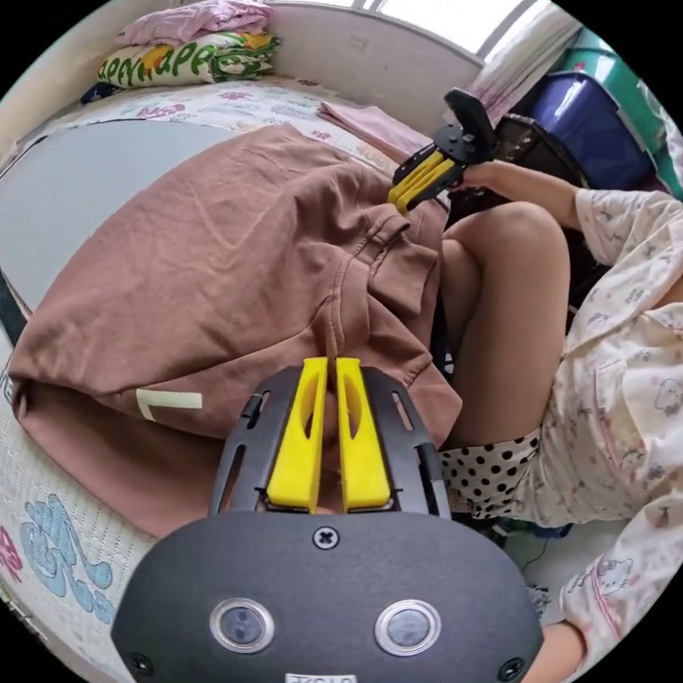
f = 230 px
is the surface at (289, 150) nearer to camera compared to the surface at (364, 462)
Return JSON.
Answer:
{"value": false}
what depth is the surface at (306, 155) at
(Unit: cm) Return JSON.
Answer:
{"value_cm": 36.4}
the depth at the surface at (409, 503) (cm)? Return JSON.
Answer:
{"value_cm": 5.5}
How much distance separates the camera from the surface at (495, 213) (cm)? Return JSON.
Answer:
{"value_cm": 35.4}
